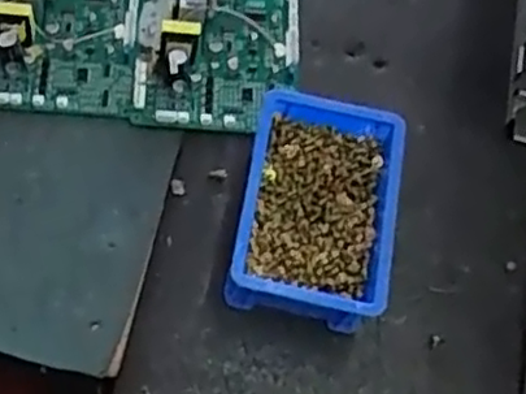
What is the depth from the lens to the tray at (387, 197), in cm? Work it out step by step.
Opposite edges: (345, 102), (301, 316)
Real size parallel to the image plane ≈ 15.0 cm
Size in the image = √((345 - 301)² + (316 - 102)²) = 218 px
Focal length ≈ 820 px
Distance from the camera = focal length × real size / size in the image = 820 × 15.0 / 218 = 56.4 cm
